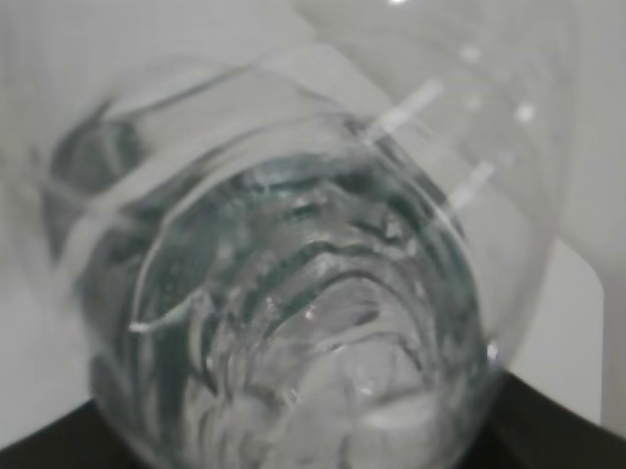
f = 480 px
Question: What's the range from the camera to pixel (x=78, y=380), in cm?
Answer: 26.4 cm

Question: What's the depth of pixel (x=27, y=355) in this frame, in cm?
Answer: 25.7 cm

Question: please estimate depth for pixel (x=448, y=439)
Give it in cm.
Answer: 8.7 cm

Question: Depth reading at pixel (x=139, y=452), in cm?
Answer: 6.7 cm

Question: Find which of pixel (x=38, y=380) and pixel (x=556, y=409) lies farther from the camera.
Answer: pixel (x=38, y=380)

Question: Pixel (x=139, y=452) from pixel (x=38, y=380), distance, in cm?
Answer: 22.9 cm

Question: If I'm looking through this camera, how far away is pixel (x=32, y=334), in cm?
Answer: 26.2 cm

